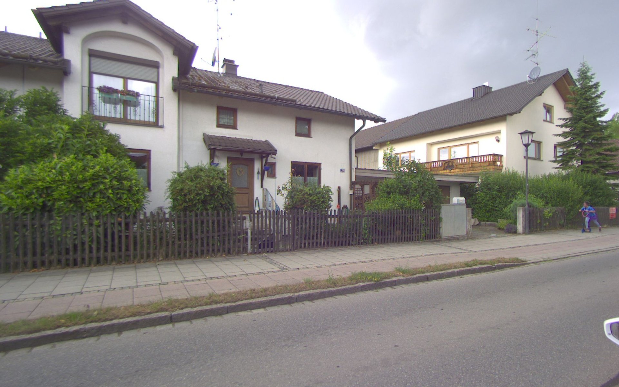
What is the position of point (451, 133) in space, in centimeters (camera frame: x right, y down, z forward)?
(1067, -452, 2421)

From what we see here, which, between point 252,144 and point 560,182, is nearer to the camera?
point 252,144

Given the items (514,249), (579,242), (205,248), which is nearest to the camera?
(205,248)

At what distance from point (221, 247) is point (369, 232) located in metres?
4.87

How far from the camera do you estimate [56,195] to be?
19.2ft

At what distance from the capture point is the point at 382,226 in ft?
32.1

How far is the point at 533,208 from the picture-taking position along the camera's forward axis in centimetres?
1414

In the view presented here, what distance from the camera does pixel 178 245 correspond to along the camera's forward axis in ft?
23.0

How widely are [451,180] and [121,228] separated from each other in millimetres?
18568

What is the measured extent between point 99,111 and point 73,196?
205 inches

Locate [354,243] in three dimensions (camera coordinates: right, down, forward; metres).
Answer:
(1.23, 1.33, 9.14)

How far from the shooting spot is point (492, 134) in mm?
22137

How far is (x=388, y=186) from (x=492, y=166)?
13.6 meters

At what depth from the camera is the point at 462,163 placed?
22.4 metres

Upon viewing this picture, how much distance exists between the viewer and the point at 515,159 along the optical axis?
2164 cm

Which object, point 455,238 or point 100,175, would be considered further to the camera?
point 455,238

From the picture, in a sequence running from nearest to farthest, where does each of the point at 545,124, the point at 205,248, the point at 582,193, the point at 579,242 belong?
1. the point at 205,248
2. the point at 579,242
3. the point at 582,193
4. the point at 545,124

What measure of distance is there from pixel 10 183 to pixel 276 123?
27.9ft

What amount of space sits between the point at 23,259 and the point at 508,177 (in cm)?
2046

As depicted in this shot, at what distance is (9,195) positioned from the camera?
579 centimetres

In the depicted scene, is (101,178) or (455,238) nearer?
(101,178)

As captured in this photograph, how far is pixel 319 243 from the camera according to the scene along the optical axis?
28.3ft

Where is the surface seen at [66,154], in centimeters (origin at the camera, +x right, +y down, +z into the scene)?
(-487, -79, 631)
